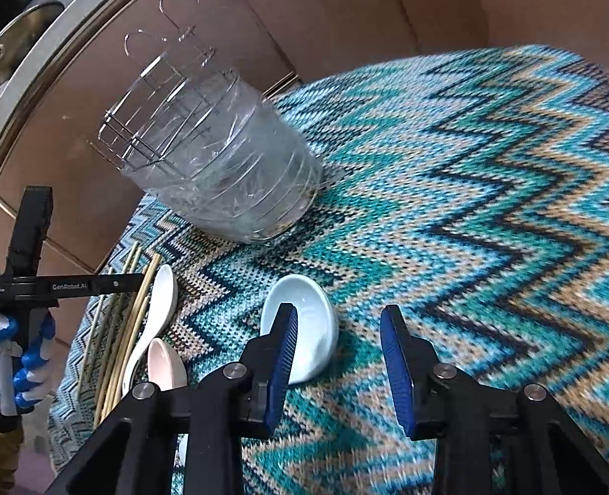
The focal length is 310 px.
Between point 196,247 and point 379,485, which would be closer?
point 379,485

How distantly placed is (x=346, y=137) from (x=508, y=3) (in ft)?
2.485

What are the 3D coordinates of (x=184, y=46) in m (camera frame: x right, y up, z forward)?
(-0.206, 0.320, 0.393)

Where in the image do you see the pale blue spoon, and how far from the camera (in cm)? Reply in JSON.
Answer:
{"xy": [312, 328], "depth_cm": 13.9}

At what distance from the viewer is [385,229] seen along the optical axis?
161 millimetres

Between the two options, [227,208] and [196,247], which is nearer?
[227,208]

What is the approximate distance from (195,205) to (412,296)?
0.450 feet

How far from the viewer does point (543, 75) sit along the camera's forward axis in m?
0.146

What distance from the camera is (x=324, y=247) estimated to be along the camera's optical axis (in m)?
0.179

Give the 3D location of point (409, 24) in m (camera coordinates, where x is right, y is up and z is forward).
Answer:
(0.221, 0.498, 0.521)

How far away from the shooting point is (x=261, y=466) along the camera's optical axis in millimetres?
126

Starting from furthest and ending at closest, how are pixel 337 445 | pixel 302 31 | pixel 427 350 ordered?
pixel 302 31 → pixel 337 445 → pixel 427 350

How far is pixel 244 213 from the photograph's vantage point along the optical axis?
18.1 cm

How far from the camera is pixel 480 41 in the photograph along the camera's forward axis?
611mm

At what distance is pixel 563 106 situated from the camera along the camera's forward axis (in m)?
0.127

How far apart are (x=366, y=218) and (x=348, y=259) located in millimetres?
27

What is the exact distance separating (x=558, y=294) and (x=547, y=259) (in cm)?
1.7

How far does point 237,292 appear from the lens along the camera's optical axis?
0.663ft
